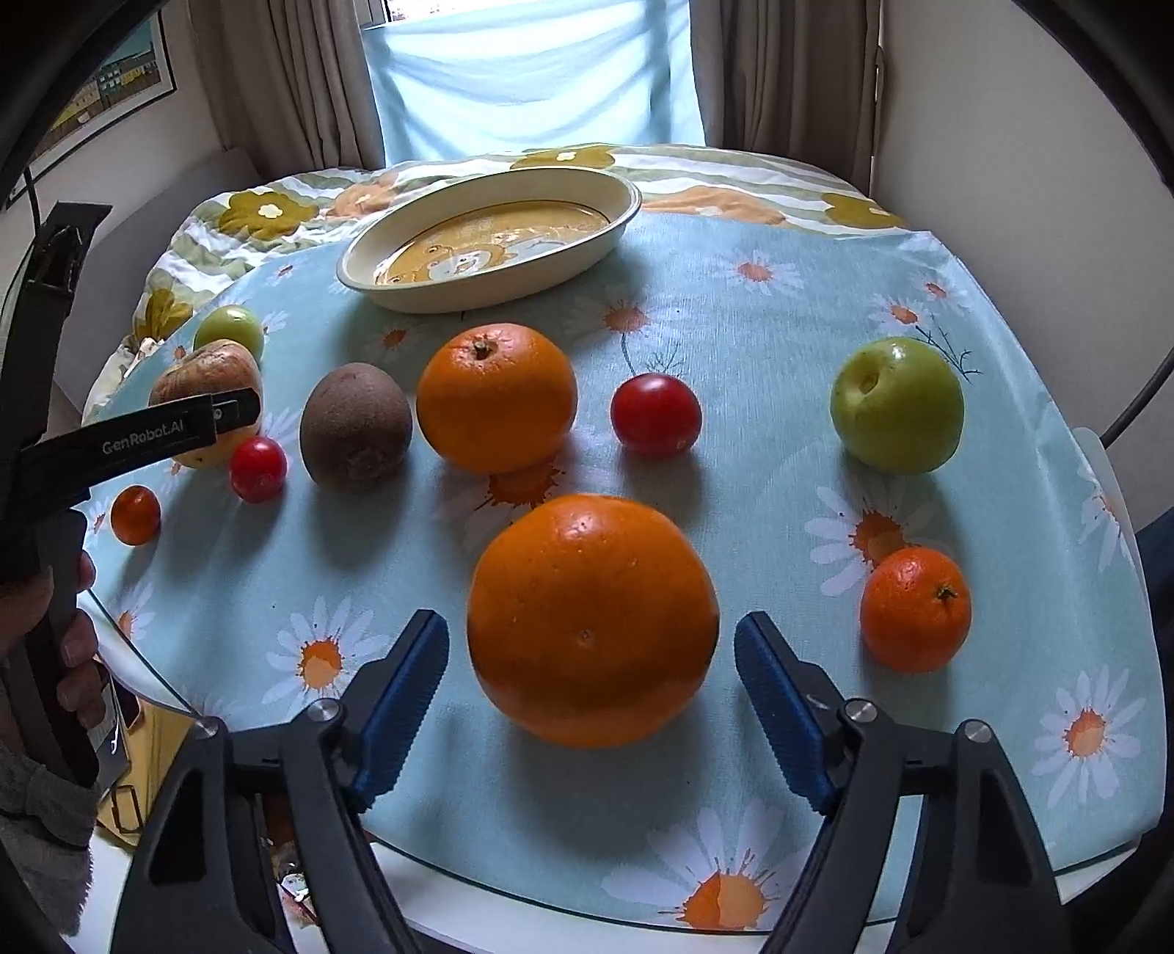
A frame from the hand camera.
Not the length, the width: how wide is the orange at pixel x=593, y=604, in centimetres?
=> The breadth of the orange at pixel x=593, y=604 is about 5.6 centimetres.
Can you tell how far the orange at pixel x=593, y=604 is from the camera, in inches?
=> In this image, the depth of the orange at pixel x=593, y=604 is roughly 3.4 inches.
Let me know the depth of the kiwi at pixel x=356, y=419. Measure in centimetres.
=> From where the picture was taken, the kiwi at pixel x=356, y=419 is about 14.7 centimetres away.
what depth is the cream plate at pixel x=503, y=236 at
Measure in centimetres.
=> The cream plate at pixel x=503, y=236 appears at a camera distance of 27.3 centimetres.
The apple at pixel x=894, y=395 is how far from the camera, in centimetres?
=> The camera sees the apple at pixel x=894, y=395 at a depth of 12.0 centimetres.
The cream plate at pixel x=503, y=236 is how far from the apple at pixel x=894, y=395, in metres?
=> In the real scene, the apple at pixel x=894, y=395 and the cream plate at pixel x=503, y=236 are separated by 0.268 metres, point to point.
